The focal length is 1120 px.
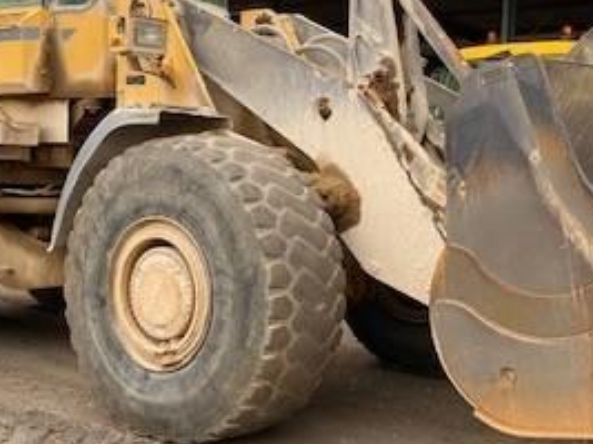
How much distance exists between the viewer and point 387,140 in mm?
4542

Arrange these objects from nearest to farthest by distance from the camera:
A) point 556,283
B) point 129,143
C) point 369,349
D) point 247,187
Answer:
point 556,283 → point 247,187 → point 129,143 → point 369,349

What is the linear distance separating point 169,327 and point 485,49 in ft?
26.1

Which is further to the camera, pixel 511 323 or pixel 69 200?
pixel 69 200

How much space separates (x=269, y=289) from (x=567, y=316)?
4.00 feet

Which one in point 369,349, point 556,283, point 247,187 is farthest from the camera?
point 369,349

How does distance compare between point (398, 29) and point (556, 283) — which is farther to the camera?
point (398, 29)

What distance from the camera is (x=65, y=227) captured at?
5207 millimetres

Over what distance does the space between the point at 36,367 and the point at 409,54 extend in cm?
287

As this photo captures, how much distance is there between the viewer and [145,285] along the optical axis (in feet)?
15.5

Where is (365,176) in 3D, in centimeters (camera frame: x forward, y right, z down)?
(461, 28, -19)

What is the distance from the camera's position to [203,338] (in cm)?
446

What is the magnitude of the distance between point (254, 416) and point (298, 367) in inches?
10.5

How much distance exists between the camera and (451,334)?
12.0 feet

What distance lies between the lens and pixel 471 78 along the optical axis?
3937 mm

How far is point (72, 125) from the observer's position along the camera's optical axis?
19.5 ft

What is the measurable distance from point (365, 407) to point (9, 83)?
99.2 inches

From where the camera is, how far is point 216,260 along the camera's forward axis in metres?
4.37

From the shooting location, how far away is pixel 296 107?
4.92 meters

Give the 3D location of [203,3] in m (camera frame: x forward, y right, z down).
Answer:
(5.99, -0.50, -1.17)

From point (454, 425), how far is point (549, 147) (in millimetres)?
1986

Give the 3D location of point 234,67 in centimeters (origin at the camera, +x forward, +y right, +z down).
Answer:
(520, -29, -72)

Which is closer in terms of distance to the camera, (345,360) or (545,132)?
(545,132)
